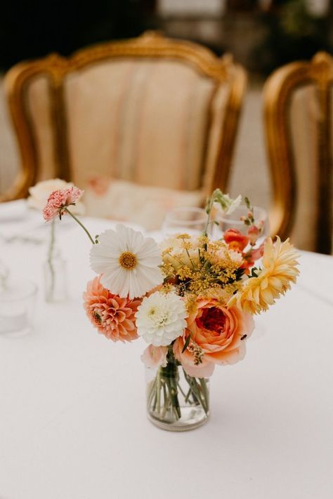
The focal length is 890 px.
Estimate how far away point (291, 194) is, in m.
1.800
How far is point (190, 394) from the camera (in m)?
0.988
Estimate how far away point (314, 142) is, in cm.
176.6
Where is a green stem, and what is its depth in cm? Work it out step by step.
Pixel: (51, 260)
Edge pixels: (50, 300), (53, 218)
Size in pixels = √((53 − 50)² + (300 − 218)²) = 82 px
Real size ≈ 11.4 cm
Depth = focal length × real size / size in pixels = 890 × 11.4 / 82 = 123.7 cm
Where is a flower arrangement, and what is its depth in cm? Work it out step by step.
Pixel: (182, 299)
Edge pixels: (45, 217), (251, 320)
Size in pixels = √((251 − 45)² + (320 − 217)²) = 230 px
Real size ≈ 23.1 cm
Depth = focal length × real size / size in pixels = 890 × 23.1 / 230 = 89.4 cm
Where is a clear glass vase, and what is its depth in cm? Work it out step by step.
Pixel: (176, 398)
Edge pixels: (149, 368), (200, 425)
Size in pixels = √((200 − 149)² + (425 − 368)²) = 76 px
Real size ≈ 8.6 cm
Depth = focal length × real size / size in pixels = 890 × 8.6 / 76 = 100.7 cm
